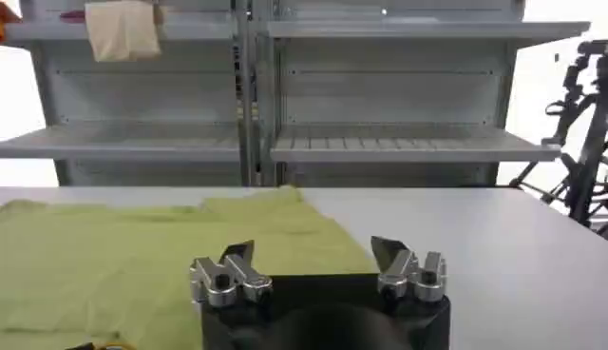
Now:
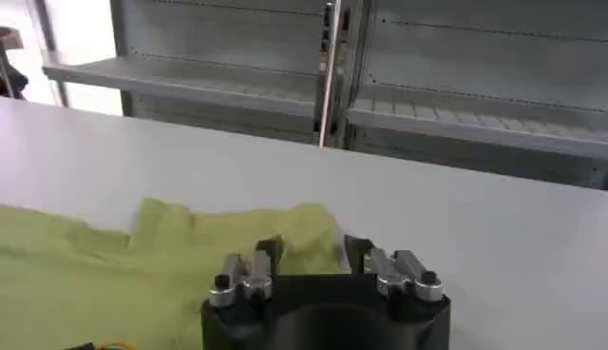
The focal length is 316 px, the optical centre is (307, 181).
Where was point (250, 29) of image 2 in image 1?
[177, 89]
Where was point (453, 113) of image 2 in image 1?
[359, 141]
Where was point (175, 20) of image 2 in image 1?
[104, 88]
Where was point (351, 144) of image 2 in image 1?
[283, 177]
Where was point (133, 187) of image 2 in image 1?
[88, 239]
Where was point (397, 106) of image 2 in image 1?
[313, 141]
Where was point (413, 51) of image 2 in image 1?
[322, 94]
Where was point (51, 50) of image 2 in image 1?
out of view
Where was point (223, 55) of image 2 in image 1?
[155, 114]
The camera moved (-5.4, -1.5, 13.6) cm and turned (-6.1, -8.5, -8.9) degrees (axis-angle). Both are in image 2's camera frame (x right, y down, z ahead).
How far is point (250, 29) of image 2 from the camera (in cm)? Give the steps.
Match in image 1: (177, 89)
Lens distortion: small
With the camera's turn undone = (177, 89) rotated by (6.1, 8.5, 8.9) degrees = (243, 41)
Shift in y = 41 - 29 = 12 px
Pixels from centre = 41 - 181 = -140 px
Depth = (focal length * move down - pixels from centre * move ahead) / shift = (316 * (-1.5) - (-140) * 13.6) / 12 = (-474 - (-1904)) / 12 = 1430 / 12 = 119.2 cm
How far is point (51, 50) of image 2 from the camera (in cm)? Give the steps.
Match in image 1: out of view, so can't triangulate
Depth by eye: about 168.7 cm
